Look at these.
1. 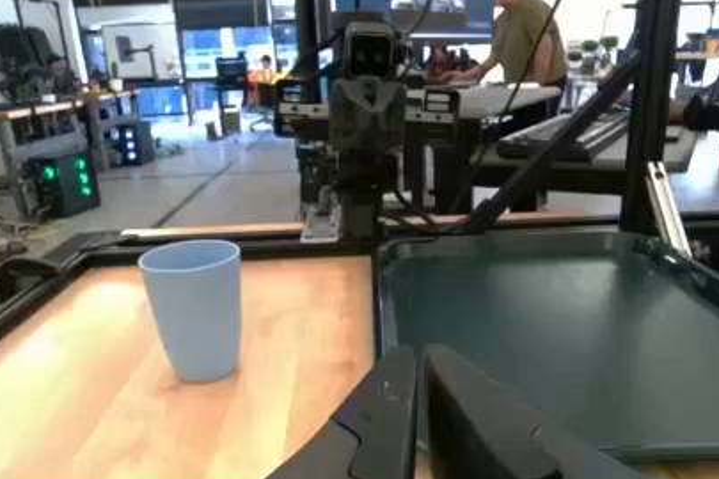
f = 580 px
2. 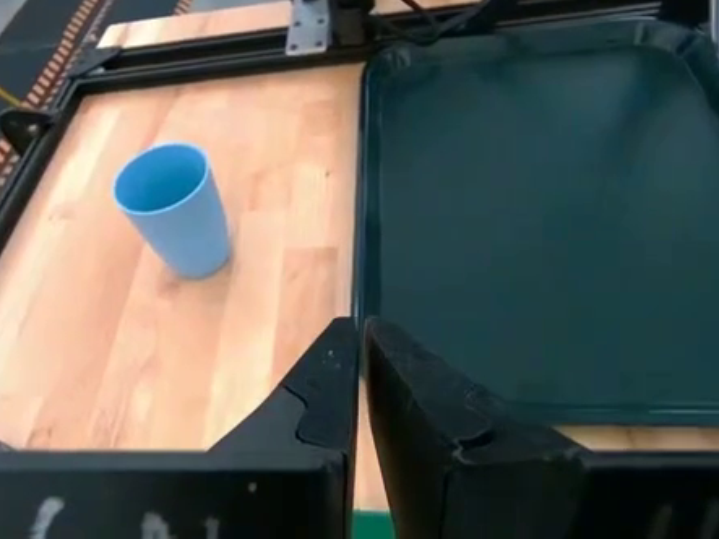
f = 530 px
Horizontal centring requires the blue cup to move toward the right.
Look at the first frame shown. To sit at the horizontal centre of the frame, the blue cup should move right.
